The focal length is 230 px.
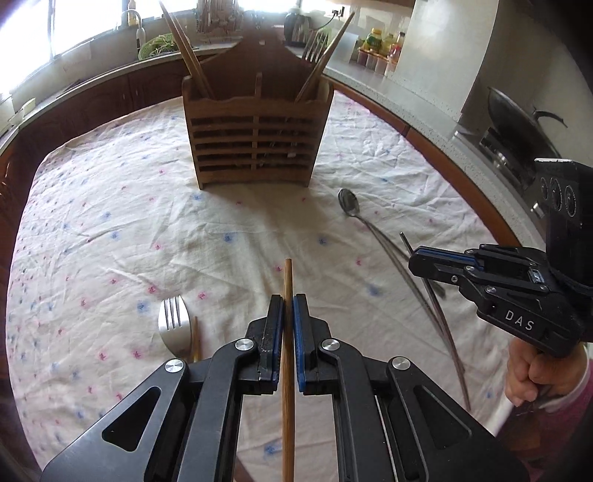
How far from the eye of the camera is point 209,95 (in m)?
0.191

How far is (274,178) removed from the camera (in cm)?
27.6

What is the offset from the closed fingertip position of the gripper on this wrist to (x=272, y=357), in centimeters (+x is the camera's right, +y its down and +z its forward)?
(-0.4, 0.7, -5.4)

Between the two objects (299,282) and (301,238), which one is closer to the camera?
(299,282)

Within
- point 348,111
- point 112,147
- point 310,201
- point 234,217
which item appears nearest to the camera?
point 234,217

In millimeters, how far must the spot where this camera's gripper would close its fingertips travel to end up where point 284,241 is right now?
112

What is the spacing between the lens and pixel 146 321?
168mm

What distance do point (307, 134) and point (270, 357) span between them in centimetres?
22.5

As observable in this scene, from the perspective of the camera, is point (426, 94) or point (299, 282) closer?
point (299, 282)

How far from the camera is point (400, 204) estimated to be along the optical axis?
0.299 meters

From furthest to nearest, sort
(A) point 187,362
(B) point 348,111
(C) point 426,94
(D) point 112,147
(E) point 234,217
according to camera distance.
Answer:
(C) point 426,94
(B) point 348,111
(D) point 112,147
(E) point 234,217
(A) point 187,362

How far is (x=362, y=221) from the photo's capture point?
0.269 metres

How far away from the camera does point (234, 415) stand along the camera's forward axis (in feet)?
0.176

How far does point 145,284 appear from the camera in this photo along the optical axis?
0.188 metres

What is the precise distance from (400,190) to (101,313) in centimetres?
41.9

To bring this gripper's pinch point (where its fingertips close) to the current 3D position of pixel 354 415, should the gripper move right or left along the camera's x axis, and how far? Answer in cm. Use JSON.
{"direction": "right", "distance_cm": 1.9}

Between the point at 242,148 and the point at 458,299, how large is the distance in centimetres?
31.6

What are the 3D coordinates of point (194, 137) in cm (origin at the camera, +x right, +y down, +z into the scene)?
(-9.5, -11.1, 20.9)

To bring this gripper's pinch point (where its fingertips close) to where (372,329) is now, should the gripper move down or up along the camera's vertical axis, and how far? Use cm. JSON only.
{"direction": "down", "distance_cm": 4.6}

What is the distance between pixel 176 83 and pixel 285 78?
102.2 cm

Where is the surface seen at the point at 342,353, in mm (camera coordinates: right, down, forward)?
(21, 40, 75)

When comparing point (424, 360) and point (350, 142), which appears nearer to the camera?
point (424, 360)

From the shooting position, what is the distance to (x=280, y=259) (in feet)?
0.737

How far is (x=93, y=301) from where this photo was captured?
16.5 cm

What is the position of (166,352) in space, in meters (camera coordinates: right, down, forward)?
(-0.099, 0.091, 0.157)

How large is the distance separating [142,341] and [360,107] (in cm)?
63.6

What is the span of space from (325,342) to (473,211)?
16.98 inches
